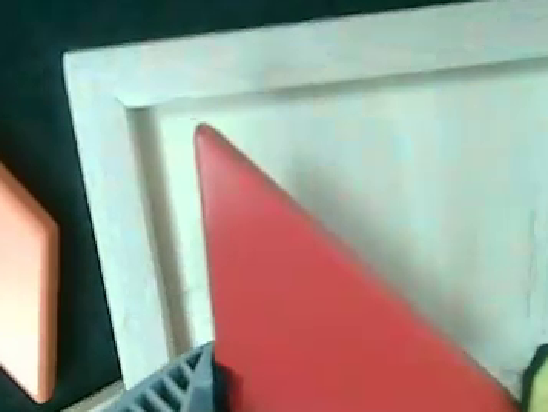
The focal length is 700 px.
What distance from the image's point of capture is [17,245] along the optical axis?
0.421 feet

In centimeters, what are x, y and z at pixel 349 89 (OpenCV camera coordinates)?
(1.3, -2.0, 12.4)

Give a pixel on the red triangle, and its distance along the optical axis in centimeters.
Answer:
(304, 315), 11.3 centimeters

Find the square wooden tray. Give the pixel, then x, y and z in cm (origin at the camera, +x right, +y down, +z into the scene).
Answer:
[412,45], at (2.4, -2.7, 12.3)

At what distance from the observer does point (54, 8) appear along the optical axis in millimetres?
123

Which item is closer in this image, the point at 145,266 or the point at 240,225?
the point at 240,225

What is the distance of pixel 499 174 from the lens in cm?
12.8

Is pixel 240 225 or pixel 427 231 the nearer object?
pixel 240 225

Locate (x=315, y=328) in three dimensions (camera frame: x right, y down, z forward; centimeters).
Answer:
(0.7, 2.0, 11.3)

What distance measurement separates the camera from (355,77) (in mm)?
124

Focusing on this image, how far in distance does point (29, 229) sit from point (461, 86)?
81mm

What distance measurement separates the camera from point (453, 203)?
12.9cm

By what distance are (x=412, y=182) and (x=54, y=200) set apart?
0.066 meters

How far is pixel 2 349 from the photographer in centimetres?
13.2

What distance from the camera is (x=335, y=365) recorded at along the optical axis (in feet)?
0.377

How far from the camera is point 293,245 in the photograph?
10.9 centimetres

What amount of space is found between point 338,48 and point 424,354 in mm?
54

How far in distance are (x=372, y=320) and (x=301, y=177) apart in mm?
31
